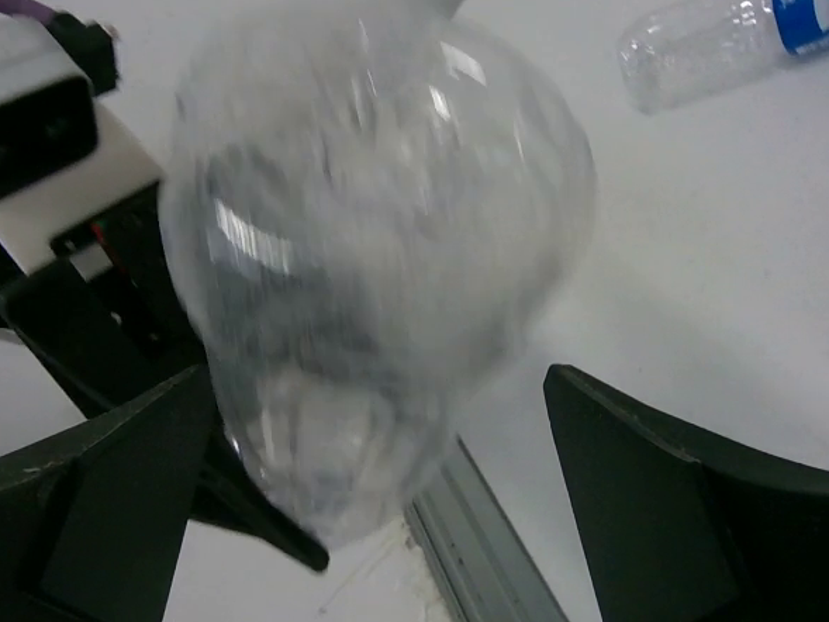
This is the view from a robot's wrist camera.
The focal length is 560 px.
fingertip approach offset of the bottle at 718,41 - 33 centimetres
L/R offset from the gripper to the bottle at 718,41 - right: 25 centimetres
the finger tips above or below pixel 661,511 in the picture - above
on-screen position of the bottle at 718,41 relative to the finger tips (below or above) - above
